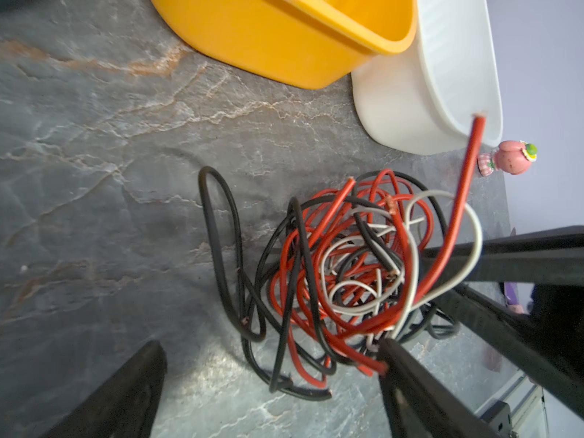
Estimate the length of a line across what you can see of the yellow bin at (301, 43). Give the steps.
True size ≈ 12.3 cm
Edge pixels: (190, 44), (409, 44)
Size in the image = 409 - 190 = 219 px
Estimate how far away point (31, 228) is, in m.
0.095
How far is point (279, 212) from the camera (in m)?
0.162
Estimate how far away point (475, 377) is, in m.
0.298
